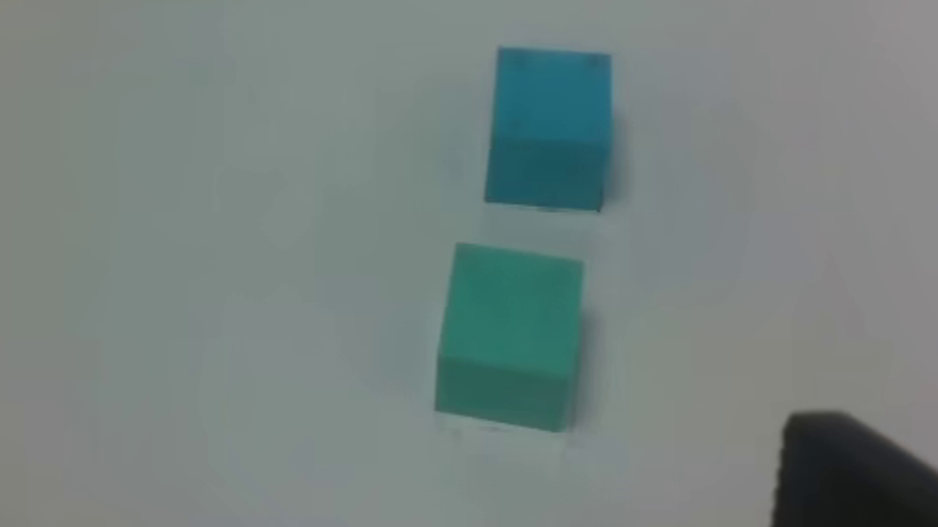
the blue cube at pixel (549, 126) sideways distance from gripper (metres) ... 0.083 to the right
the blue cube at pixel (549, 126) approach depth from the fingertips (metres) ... 0.276
